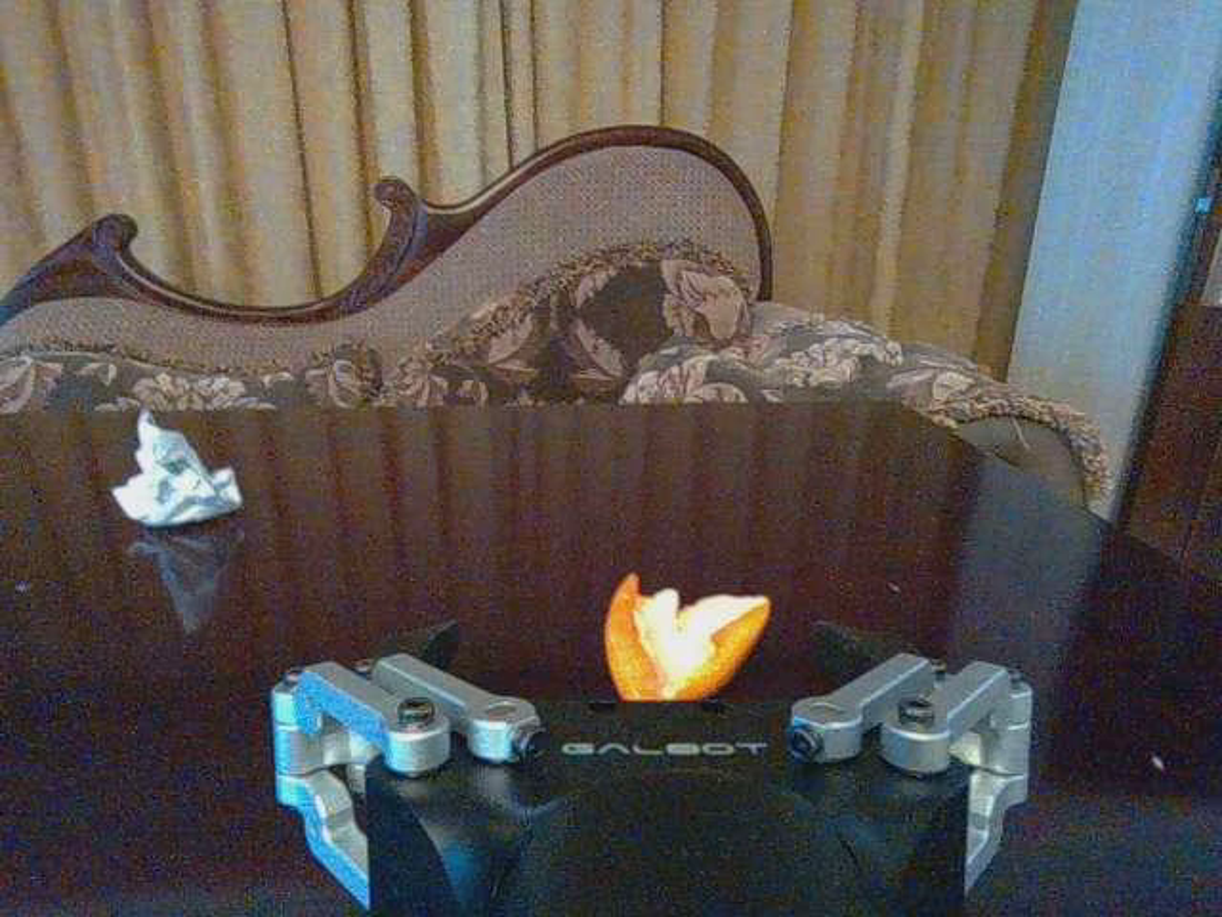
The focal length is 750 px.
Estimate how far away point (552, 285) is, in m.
1.37
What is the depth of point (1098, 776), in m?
0.20
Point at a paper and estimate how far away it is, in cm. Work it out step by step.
Location: (176, 491)
Endpoints: (146, 523), (194, 453)
Size in pixels = √((194 - 146)² + (523 - 453)²) = 85 px
Real size ≈ 3.4 cm
Depth = focal length × real size / size in pixels = 750 × 3.4 / 85 = 30.0 cm
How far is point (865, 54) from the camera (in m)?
2.06
